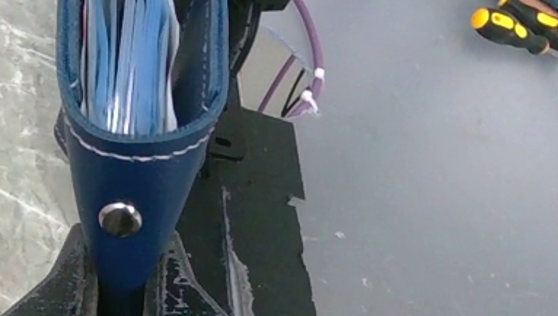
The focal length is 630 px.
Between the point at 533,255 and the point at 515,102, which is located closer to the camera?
the point at 533,255

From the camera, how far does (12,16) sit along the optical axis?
38.2cm

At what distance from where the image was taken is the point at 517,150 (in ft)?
1.974

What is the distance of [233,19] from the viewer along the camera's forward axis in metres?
0.374

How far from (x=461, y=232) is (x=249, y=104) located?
17.9cm

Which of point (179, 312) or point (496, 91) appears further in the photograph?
point (496, 91)

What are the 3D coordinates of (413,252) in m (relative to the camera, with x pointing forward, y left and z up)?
(0.443, -0.087, -0.063)

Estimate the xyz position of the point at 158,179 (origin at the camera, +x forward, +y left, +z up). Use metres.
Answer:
(0.093, 0.018, -0.003)

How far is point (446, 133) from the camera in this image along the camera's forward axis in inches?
21.86

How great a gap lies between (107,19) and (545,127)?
613 millimetres

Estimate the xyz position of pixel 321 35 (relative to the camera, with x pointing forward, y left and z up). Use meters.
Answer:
(0.549, -0.033, 0.103)

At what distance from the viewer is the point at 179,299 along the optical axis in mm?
95

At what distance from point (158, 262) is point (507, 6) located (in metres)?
0.713

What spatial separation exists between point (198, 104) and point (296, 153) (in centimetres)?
33.6

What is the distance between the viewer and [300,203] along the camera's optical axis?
0.414m

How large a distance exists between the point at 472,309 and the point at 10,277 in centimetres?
30.0

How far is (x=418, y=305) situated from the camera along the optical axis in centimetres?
41.5

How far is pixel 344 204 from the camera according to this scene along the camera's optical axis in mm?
434

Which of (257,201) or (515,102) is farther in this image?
(515,102)

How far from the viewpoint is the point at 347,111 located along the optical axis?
50.2 centimetres

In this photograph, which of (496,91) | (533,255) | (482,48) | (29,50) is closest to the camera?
(29,50)

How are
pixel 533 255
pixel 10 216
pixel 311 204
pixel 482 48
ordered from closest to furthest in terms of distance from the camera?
1. pixel 10 216
2. pixel 311 204
3. pixel 533 255
4. pixel 482 48
